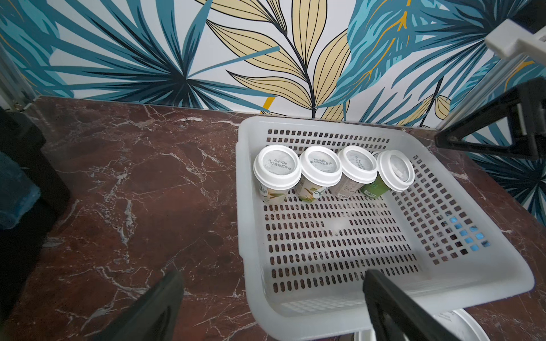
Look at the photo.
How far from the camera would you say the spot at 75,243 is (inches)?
9.4 inches.
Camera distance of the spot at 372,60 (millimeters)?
497 millimeters.
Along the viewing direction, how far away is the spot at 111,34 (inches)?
14.2 inches.
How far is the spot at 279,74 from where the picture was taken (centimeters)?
47.6 centimeters.
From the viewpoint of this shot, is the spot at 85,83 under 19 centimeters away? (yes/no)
No.
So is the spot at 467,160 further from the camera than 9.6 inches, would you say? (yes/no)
Yes.
